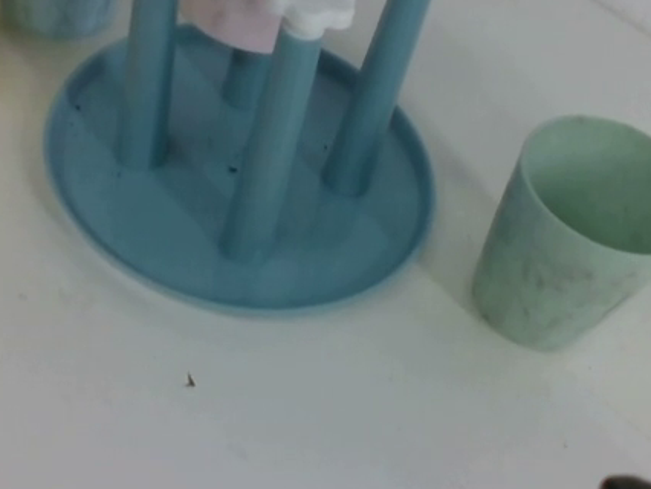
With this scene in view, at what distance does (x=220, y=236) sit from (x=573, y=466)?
0.606ft

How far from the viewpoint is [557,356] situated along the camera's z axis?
43.4 centimetres

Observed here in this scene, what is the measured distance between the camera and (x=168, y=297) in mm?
399

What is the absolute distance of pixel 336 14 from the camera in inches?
12.49

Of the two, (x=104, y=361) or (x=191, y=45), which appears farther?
(x=191, y=45)

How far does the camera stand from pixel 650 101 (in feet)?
1.89

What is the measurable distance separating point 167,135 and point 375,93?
99 millimetres

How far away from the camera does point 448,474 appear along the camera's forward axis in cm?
37.9

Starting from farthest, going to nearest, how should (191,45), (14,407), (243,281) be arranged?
1. (191,45)
2. (243,281)
3. (14,407)

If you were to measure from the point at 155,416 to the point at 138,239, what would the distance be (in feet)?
0.28

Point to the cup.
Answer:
(587,231)

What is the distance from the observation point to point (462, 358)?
41.9 centimetres

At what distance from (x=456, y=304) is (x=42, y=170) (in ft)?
0.66

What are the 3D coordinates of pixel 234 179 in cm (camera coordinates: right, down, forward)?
(-4.4, -3.1, 44.8)

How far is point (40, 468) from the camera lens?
33.8 centimetres

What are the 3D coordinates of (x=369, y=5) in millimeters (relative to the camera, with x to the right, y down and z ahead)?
(26, -143, 568)

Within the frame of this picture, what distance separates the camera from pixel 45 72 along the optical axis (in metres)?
0.47

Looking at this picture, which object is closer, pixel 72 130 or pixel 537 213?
pixel 537 213
